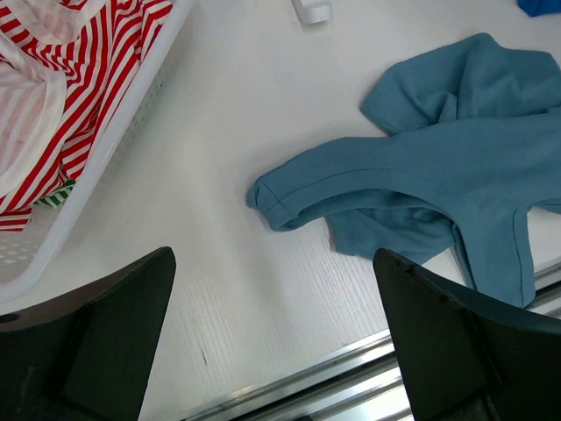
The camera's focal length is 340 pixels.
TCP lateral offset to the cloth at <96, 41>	15.3 cm to the left
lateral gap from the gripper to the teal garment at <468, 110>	19.1 cm to the right
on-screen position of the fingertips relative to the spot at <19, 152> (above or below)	below
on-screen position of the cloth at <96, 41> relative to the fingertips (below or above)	above
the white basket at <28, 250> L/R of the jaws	left
